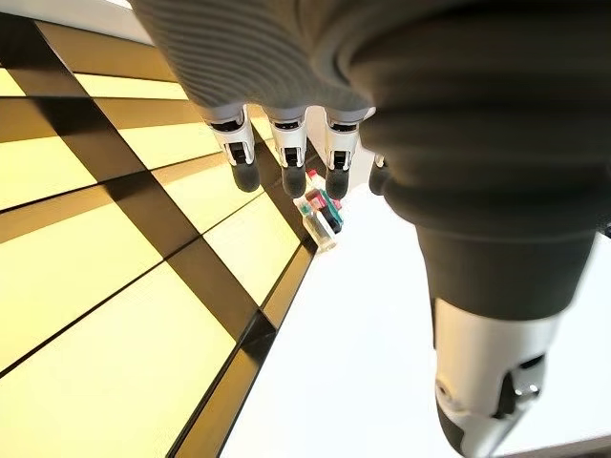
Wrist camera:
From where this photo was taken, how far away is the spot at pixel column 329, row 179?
0.202 meters.
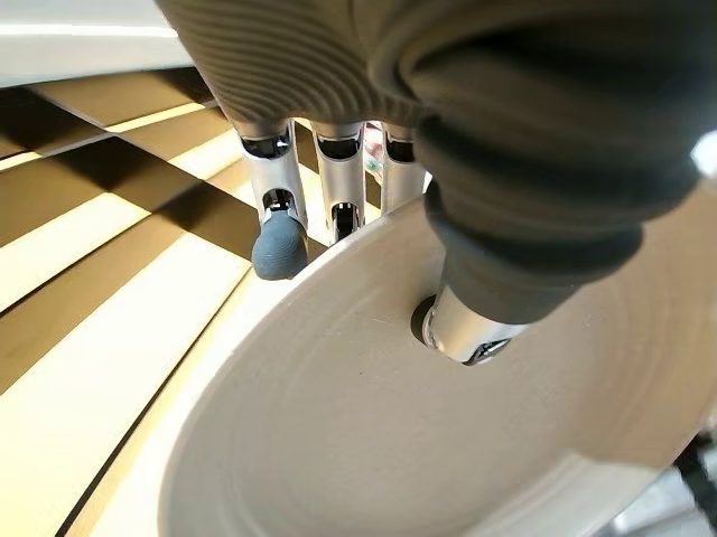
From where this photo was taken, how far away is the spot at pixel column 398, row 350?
0.130 meters.
